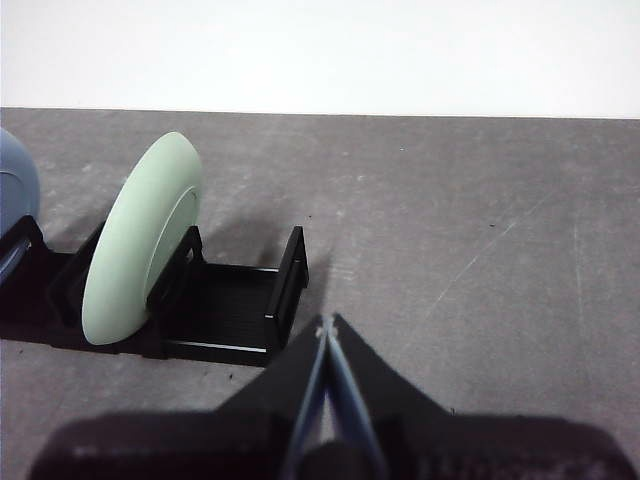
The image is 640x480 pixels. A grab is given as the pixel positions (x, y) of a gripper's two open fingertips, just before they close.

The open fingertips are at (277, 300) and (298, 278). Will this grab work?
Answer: No

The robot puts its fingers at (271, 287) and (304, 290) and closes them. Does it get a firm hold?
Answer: Yes

